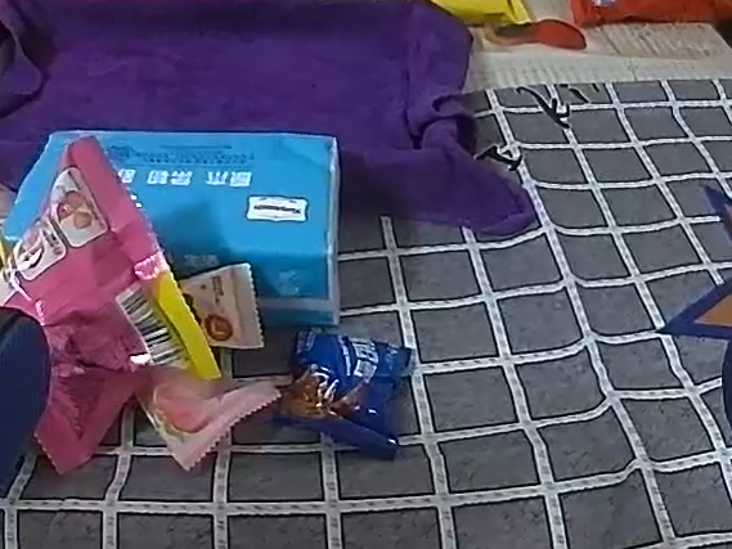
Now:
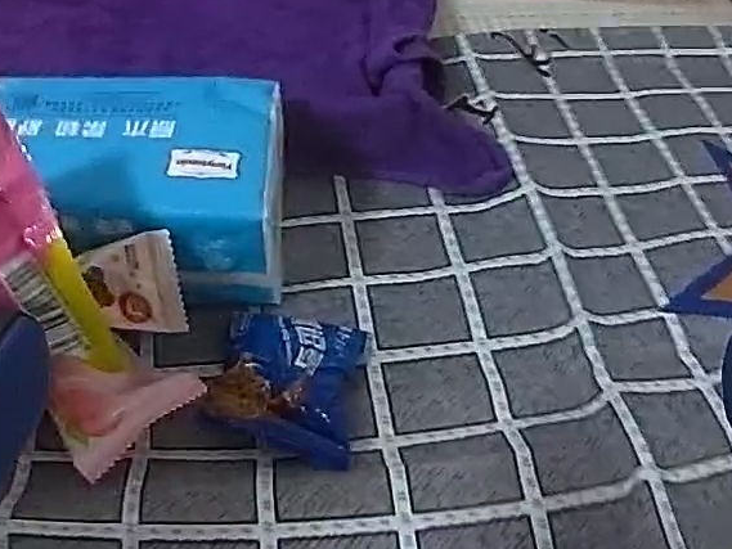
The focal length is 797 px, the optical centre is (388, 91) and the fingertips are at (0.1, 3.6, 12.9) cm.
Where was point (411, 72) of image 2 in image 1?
[447, 127]
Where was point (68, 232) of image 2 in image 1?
[171, 266]
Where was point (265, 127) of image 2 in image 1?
[326, 178]
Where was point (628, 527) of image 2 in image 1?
[624, 507]
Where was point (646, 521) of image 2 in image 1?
[638, 502]
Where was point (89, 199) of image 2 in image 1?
[180, 238]
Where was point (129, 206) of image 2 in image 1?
[214, 243]
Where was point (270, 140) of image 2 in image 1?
[331, 189]
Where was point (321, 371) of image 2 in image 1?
[375, 380]
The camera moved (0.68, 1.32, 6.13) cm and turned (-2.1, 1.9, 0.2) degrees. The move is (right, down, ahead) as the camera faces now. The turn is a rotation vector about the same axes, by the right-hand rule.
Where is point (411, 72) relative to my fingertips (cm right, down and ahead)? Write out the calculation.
In image 1: (447, 127)
Lens distortion: small
Without the rotation = (447, 127) rotated by (2.1, -1.9, -0.2) degrees = (421, 98)
Shift in y = 98 - 72 = 26 px
Pixels from centre = 98 - 91 = 7 px
Depth = (focal length * move down - pixels from centre * move ahead) / shift = (797 * 1.32 - 7 * 6.13) / 26 = (1052.04 - 42.91) / 26 = 1009.13 / 26 = 38.8 cm
Right of the camera = (x - centre x) * depth / focal length = (411 - 388) * 38.8 / 797 = 1.1 cm
Down from the camera = (y - centre y) * depth / focal length = (72 - 91) * 38.8 / 797 = -0.9 cm
From the fingertips = (right, down, depth) - fingertips = (1.1, -0.9, 38.8) - (0.1, 3.6, 12.9) = (1.0, -4.5, 25.9) cm
Between the fingers? no
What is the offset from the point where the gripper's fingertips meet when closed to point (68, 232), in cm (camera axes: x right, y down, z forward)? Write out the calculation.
In image 1: (171, 266)
Lens distortion: too large to triangulate
Depth by eye ≈ 27.4 cm
Right of the camera ≈ -11.8 cm
Down from the camera ≈ 5.2 cm
From the fingertips = (right, down, depth) - fingertips = (-11.8, 5.2, 27.4) - (0.1, 3.6, 12.9) = (-11.9, 1.6, 14.5) cm
Between the fingers? no
